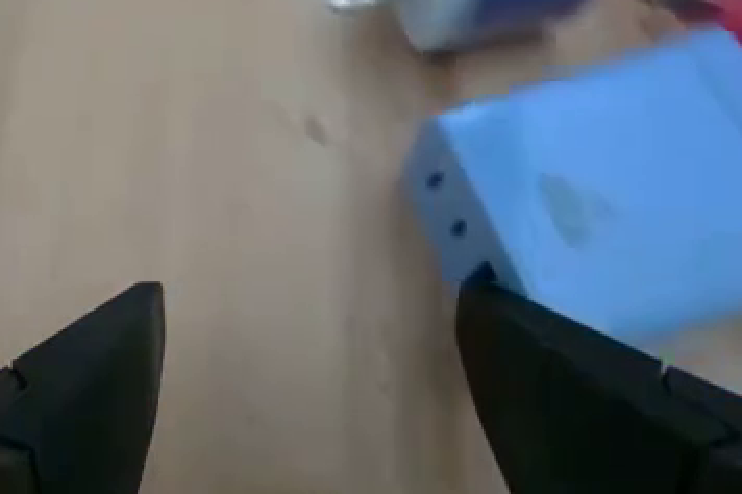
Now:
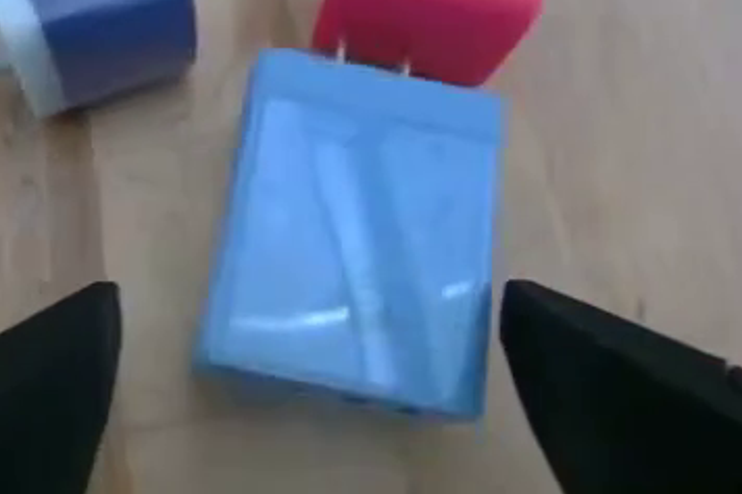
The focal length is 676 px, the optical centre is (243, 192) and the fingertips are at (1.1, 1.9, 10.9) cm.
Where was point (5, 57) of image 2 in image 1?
out of view
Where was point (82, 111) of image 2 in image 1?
[452, 54]
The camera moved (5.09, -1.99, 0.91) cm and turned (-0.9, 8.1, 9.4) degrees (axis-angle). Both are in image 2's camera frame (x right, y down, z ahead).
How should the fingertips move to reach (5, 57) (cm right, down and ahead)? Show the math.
Same point in image 1: out of view, so can't triangulate
Estimated depth ≈ 12.3 cm
Right of the camera = (x − centre x) × depth / focal length = (5 − 243) × 12.3 / 676 = -4.3 cm
Down from the camera = (y − centre y) × depth / focal length = (57 − 192) × 12.3 / 676 = -2.5 cm
From the fingertips = (right, down, depth) − fingertips = (-4.3, -2.5, 12.3) − (1.1, 1.9, 10.9) = (-5.4, -4.4, 1.4) cm
If I closed now, would that point be between the fingertips? no
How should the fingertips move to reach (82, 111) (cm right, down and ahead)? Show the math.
Same point in image 1: (452, 54)
Lens distortion: small
With the camera's turn undone = (452, 54) rotated by (0.9, -8.1, -9.4) degrees = (327, 23)
Disparity in x = 327 − 82 = 245 px
Pixels from centre = 327 − 243 = 84 px
Depth = (focal length × move right − pixels from centre × move ahead) / disparity = (676 × 5.09 − 84 × 0.91) / 245 = (3440.84 − 76.44) / 245 = 3364.4 / 245 = 13.7 cm
Right of the camera = (x − centre x) × depth / focal length = (82 − 243) × 13.7 / 676 = -3.3 cm
Down from the camera = (y − centre y) × depth / focal length = (111 − 192) × 13.7 / 676 = -1.6 cm
From the fingertips = (right, down, depth) − fingertips = (-3.3, -1.6, 13.7) − (1.1, 1.9, 10.9) = (-4.4, -3.5, 2.8) cm
If I closed now, would that point be between the fingertips? no
